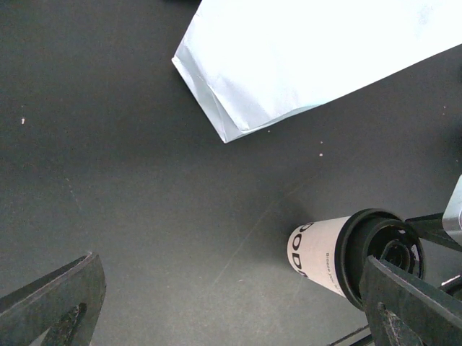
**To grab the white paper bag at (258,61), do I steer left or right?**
From the hand's current position, the white paper bag is to the right.

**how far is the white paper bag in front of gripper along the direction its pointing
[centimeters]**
In the gripper's forward direction, the gap from the tips to the white paper bag measures 15.5 centimeters.

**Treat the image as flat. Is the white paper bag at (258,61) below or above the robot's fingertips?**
The white paper bag at (258,61) appears above the robot's fingertips in the image.

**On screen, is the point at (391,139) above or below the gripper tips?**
In the photo, the point at (391,139) is above the gripper tips.

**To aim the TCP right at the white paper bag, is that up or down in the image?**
To be aimed dead at the white paper bag, I should move in my camera view up.

